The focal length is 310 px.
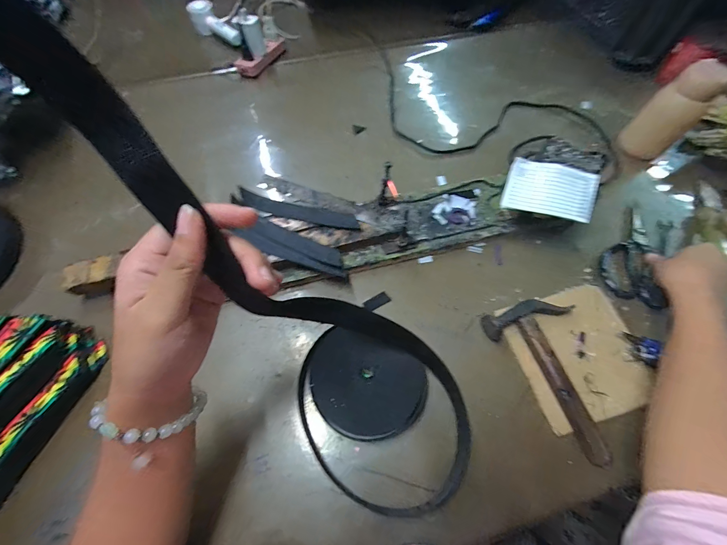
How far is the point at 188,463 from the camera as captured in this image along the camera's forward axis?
0.249 m

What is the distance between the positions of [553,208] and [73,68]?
3.310 feet

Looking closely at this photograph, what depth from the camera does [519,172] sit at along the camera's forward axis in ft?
1.268

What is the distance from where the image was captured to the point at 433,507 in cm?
31.5

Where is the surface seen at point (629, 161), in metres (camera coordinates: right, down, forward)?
(0.463, -0.192, 0.532)

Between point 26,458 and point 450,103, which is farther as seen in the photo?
point 450,103

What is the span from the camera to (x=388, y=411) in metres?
0.347

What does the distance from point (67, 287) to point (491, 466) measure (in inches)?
21.60

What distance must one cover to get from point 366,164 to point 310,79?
278 millimetres

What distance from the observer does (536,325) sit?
1.260 ft

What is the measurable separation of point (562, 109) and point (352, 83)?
424 millimetres

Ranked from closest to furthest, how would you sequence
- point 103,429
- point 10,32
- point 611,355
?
point 103,429, point 611,355, point 10,32

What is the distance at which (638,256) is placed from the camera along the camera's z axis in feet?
1.477

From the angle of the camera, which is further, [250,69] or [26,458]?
[250,69]

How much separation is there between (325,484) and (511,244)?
401 mm

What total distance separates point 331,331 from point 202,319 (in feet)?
0.634

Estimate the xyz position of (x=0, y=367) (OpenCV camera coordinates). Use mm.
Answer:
(-385, 100, 324)

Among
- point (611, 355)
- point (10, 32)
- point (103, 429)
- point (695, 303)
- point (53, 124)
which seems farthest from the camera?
point (53, 124)

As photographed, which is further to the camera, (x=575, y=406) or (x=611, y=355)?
(x=611, y=355)

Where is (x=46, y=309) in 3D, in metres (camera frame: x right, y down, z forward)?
(-0.434, 0.050, 0.417)

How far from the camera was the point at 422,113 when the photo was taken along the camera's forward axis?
1.948 feet

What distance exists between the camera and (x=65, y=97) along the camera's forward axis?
0.644 meters

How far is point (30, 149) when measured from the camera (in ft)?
1.833
